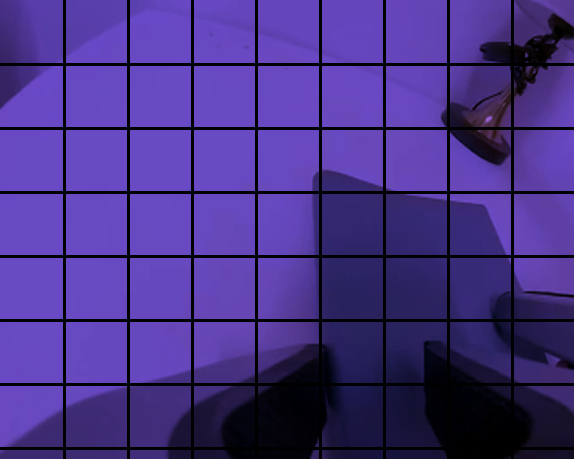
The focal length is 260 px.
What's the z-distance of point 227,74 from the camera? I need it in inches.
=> approx. 9.6 in
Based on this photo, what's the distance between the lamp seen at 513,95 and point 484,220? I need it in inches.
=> approx. 11.3 in
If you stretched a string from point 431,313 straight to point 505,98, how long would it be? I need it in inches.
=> approx. 14.6 in
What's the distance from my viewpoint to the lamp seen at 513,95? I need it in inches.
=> approx. 10.0 in
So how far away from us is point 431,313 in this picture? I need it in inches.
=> approx. 4.5 in
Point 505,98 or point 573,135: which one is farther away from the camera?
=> point 573,135
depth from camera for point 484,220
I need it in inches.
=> approx. 5.8 in
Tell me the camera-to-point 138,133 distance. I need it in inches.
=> approx. 6.7 in
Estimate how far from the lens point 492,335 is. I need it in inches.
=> approx. 4.3 in
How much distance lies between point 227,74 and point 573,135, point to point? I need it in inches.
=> approx. 29.7 in
